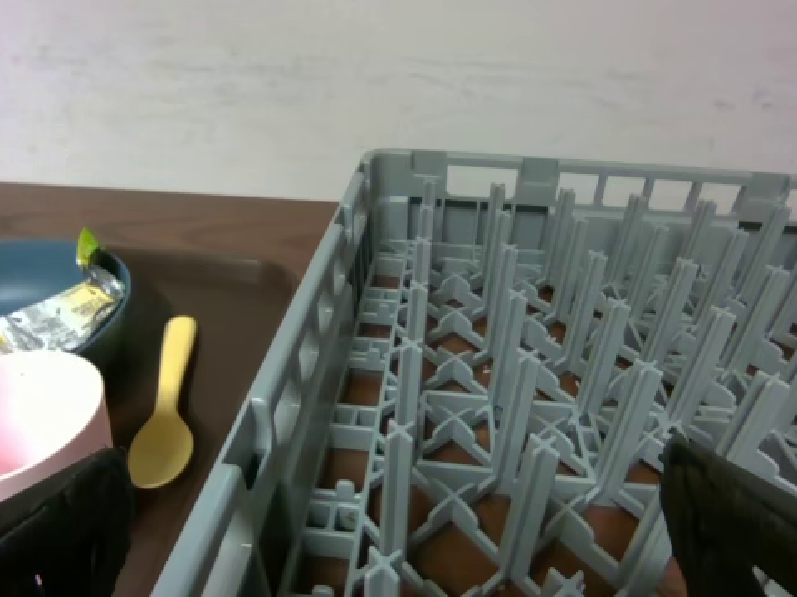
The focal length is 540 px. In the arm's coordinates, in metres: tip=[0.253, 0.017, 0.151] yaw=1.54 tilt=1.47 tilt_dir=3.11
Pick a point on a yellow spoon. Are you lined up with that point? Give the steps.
Yellow spoon: at (163, 445)
Spot straight below the gripper: below the picture
Gap right in the picture: about -0.122 m
Gap up in the picture: about 0.146 m
Picture right, in the arm's axes = (cos(yaw), sin(yaw)) = (cos(1.54), sin(1.54)) = (0.031, 1.000)
Picture up, in the arm's axes = (-sin(yaw), cos(yaw)) = (-1.000, 0.031)
Move = gap right * picture right + gap up * picture up = -0.122 * (0.031, 1.000) + 0.146 * (-1.000, 0.031) = (-0.150, -0.117) m
Target = tip + move = (0.253, 0.017) + (-0.150, -0.117) = (0.103, -0.100) m
Distance to move = sqrt((-0.150)^2 + (-0.117)^2) = 0.190 m
Lined up (within 0.02 m)? 0.190 >= 0.02, so no
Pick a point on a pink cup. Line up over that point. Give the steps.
Pink cup: at (9, 422)
Spot straight below the gripper: below the picture
Gap right in the picture: about -0.171 m
Gap up in the picture: about 0.114 m
Picture right, in the arm's axes = (cos(yaw), sin(yaw)) = (cos(1.54), sin(1.54)) = (0.031, 1.000)
Picture up, in the arm's axes = (-sin(yaw), cos(yaw)) = (-1.000, 0.031)
Move = gap right * picture right + gap up * picture up = -0.171 * (0.031, 1.000) + 0.114 * (-1.000, 0.031) = (-0.119, -0.167) m
Target = tip + move = (0.253, 0.017) + (-0.119, -0.167) = (0.134, -0.150) m
Distance to move = sqrt((-0.119)^2 + (-0.167)^2) = 0.205 m
Lined up already (within 0.02 m)? 0.205 >= 0.02, so no
